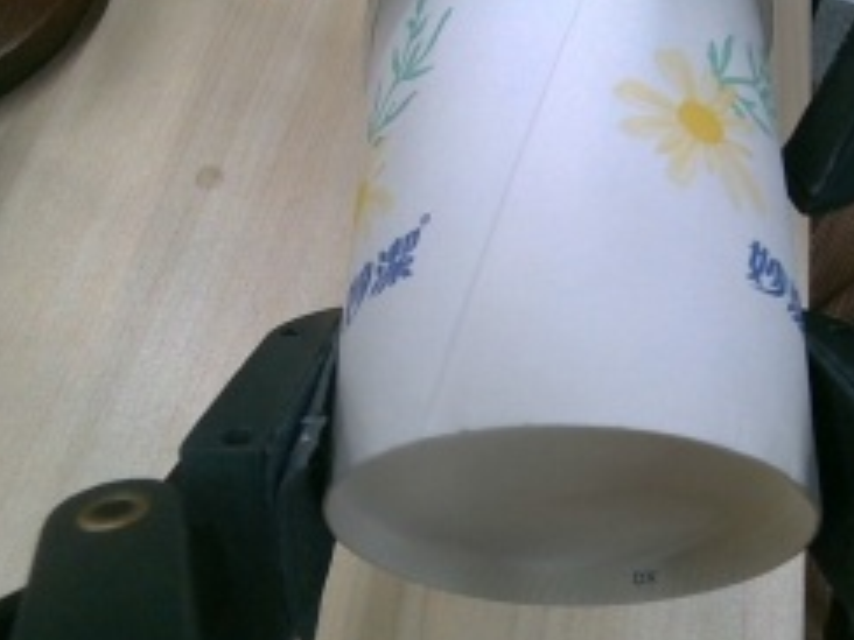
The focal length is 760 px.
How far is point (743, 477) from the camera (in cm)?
6.4
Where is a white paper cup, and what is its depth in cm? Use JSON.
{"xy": [572, 466], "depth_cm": 6.3}
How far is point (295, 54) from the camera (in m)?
0.192
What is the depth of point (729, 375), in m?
0.063
